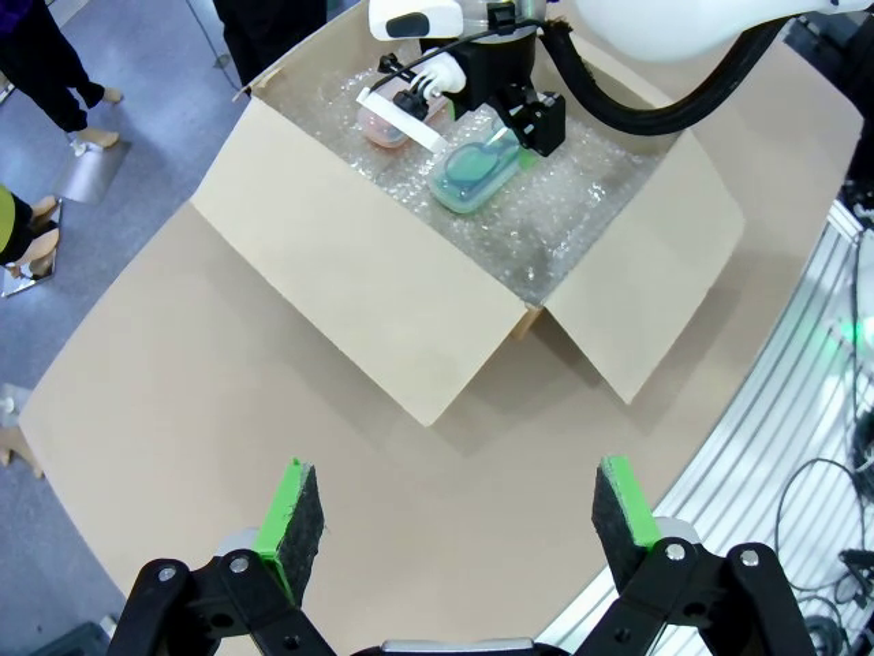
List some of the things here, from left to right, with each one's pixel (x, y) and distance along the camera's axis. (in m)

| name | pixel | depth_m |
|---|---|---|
| pink plastic container | [381, 133] | 0.497 |
| open cardboard box | [389, 291] | 0.401 |
| teal plastic container | [470, 175] | 0.476 |
| clear bubble wrap | [541, 224] | 0.485 |

